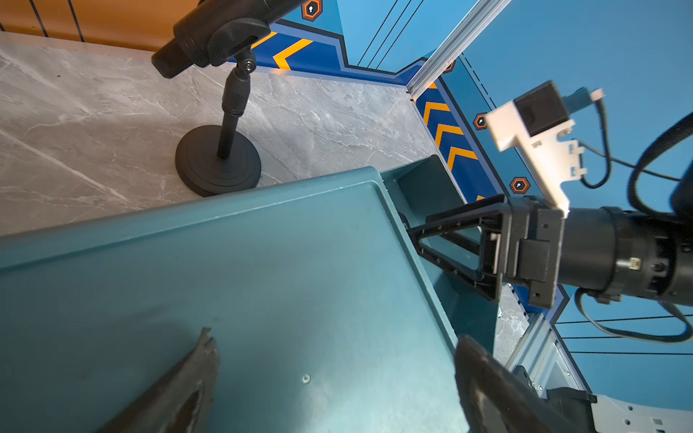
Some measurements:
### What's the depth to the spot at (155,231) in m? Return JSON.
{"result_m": 0.101}

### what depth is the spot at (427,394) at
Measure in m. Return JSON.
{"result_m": 0.139}

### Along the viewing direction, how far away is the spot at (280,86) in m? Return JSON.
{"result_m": 0.492}

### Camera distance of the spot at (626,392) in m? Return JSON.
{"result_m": 0.554}

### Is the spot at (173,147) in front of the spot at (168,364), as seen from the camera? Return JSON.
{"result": false}

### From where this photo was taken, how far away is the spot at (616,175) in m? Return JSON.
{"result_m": 0.511}

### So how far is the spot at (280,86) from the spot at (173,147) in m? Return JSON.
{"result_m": 0.244}

